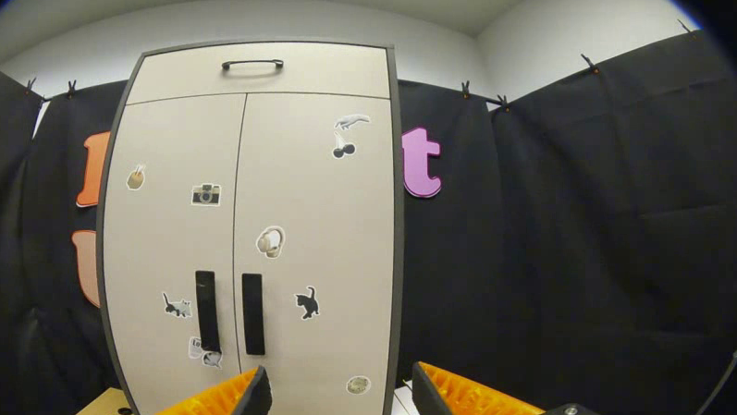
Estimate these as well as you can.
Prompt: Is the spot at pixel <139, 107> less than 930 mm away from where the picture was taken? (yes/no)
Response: yes

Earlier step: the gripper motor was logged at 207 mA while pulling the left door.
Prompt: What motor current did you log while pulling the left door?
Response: 207 mA

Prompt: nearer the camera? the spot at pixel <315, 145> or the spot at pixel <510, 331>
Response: the spot at pixel <315, 145>

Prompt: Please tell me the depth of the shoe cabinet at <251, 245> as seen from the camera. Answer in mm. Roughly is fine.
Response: around 470 mm

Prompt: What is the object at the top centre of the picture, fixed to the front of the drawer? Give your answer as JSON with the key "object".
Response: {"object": "handle"}

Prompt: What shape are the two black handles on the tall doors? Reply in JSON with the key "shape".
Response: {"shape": "rectangular"}

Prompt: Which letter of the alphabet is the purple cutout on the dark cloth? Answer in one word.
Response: t

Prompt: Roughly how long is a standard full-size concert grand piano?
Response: About 2.7 metres

